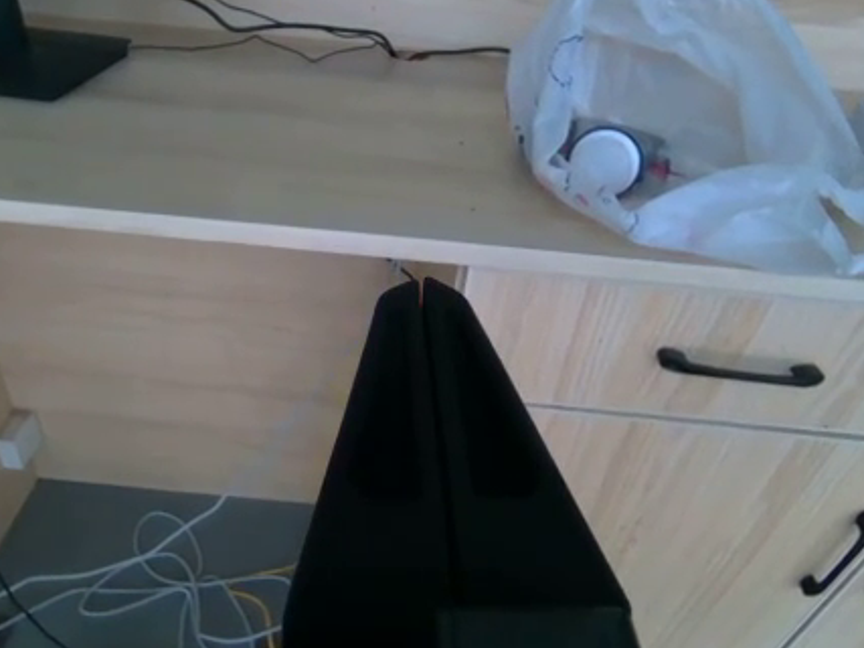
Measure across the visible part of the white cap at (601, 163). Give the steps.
Physical size ≈ 5.7 cm
Endpoints: (569, 163), (642, 163)
Apparent size = 642 − 569 = 73 px
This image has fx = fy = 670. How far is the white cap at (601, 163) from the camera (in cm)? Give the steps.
Distance from the camera = focal length × physical size ÷ apparent size = 670 × 5.7 ÷ 73 = 52.3 cm
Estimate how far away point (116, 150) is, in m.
0.554
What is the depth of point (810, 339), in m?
0.523
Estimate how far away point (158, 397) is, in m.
1.260
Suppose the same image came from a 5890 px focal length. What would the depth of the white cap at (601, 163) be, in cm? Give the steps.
Distance from the camera = focal length × physical size ÷ apparent size = 5890 × 5.7 ÷ 73 = 459.9 cm
